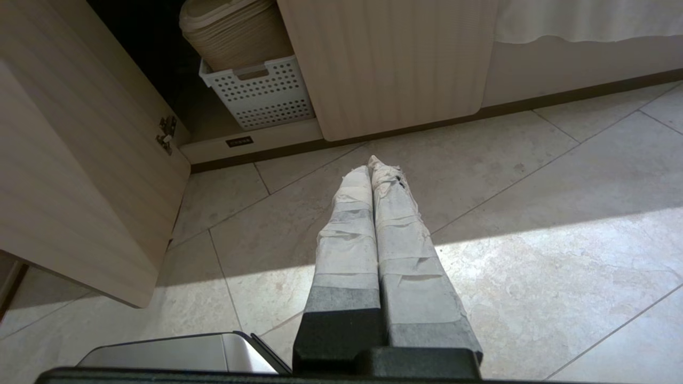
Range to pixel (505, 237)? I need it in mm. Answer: It's 734 mm away.
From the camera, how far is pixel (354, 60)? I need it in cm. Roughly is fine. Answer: Looks like 73 cm.
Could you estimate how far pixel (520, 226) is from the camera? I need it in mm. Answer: Maybe 742 mm.
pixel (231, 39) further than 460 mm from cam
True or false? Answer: True.
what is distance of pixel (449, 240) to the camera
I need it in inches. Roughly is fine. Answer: 30 in, roughly.
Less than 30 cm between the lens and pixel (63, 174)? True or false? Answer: False.
